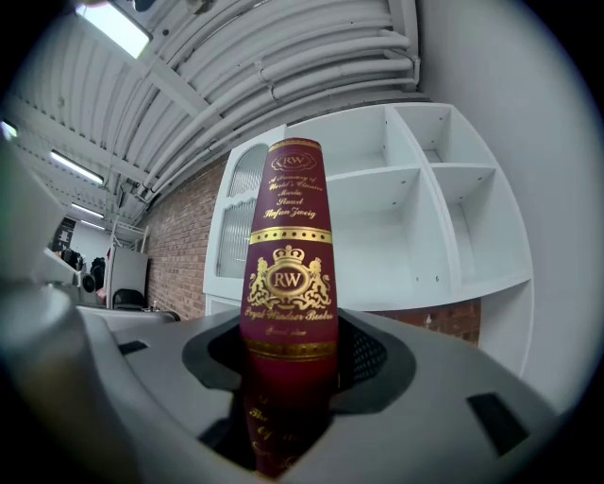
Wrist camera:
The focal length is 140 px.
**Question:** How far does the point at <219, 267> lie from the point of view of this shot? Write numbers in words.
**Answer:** seventeen inches

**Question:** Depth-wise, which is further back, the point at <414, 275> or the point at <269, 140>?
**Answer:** the point at <269, 140>

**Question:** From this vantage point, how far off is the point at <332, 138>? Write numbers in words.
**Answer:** twenty-one inches

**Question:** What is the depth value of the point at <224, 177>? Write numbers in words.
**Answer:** twenty-one inches

